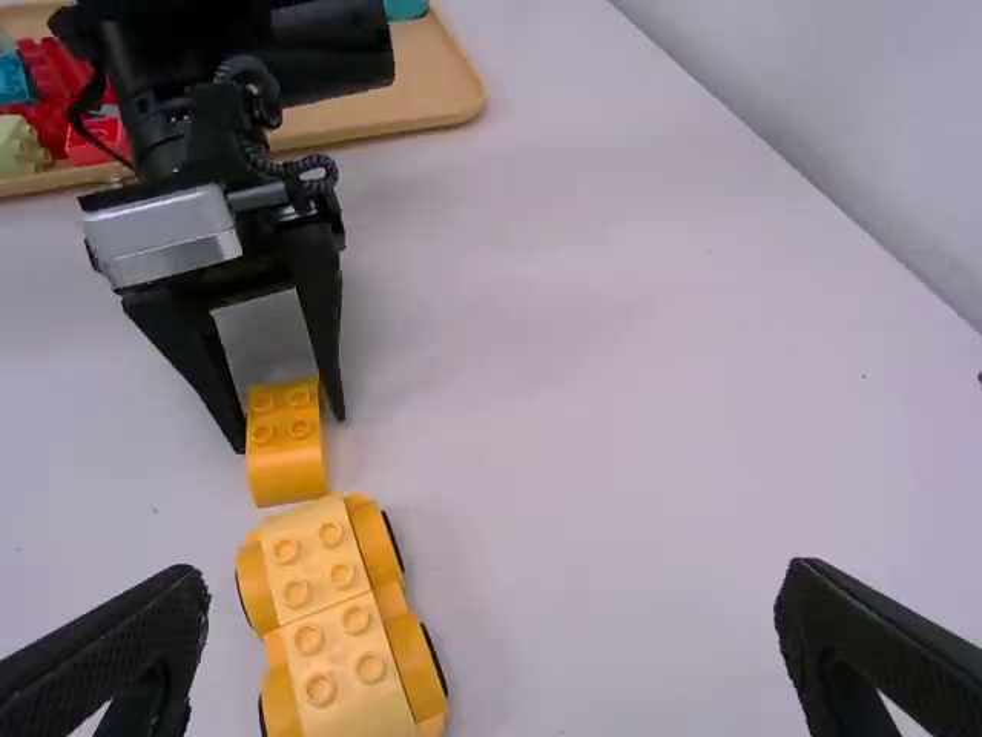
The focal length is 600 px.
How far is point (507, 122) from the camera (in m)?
0.450
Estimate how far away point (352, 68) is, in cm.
27.7
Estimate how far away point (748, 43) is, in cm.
47.1
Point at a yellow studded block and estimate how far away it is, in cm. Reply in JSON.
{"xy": [284, 436], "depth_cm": 25.9}
